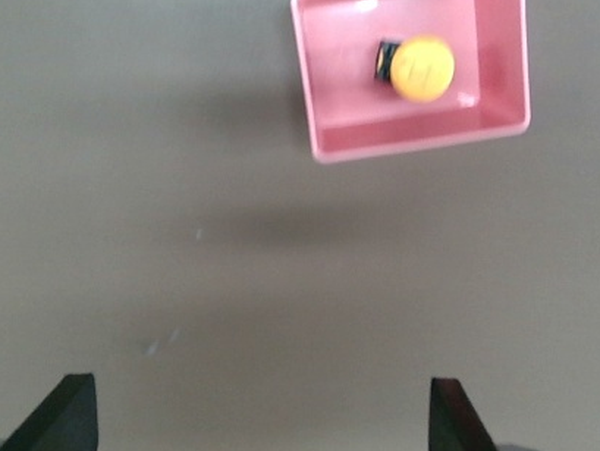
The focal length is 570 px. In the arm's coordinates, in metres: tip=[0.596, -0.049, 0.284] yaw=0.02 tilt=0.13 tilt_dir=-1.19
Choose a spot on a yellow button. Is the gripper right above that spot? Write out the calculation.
Yellow button: pixel (424, 62)
Going straight down, the gripper lands at: (270, 175)
Offset right in the picture: about 0.096 m
Offset up in the picture: about 0.087 m
Picture right, in the arm's axes = (cos(yaw), sin(yaw)) = (cos(0.02), sin(0.02)) = (1.000, 0.020)
Picture up, in the arm's axes = (-sin(yaw), cos(yaw)) = (-0.020, 1.000)
Move = offset right * picture right + offset up * picture up = 0.096 * (1.000, 0.020) + 0.087 * (-0.020, 1.000) = (0.094, 0.089) m
New position = tip + move = (0.596, -0.049) + (0.094, 0.089) = (0.690, 0.040) m
Length of the move = sqrt(0.094^2 + 0.089^2) = 0.129 m
Lined up (within 0.02 m)? 0.129 >= 0.02, so no
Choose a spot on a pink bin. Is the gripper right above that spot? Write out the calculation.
Pink bin: pixel (467, 3)
Going straight down, the gripper lands at: (270, 175)
Offset right in the picture: about 0.147 m
Offset up in the picture: about 0.126 m
Picture right, in the arm's axes = (cos(yaw), sin(yaw)) = (cos(0.02), sin(0.02)) = (1.000, 0.020)
Picture up, in the arm's axes = (-sin(yaw), cos(yaw)) = (-0.020, 1.000)
Move = offset right * picture right + offset up * picture up = 0.147 * (1.000, 0.020) + 0.126 * (-0.020, 1.000) = (0.144, 0.129) m
New position = tip + move = (0.596, -0.049) + (0.144, 0.129) = (0.740, 0.080) m
Length of the move = sqrt(0.144^2 + 0.129^2) = 0.193 m
Lined up (within 0.02 m)? 0.193 >= 0.02, so no
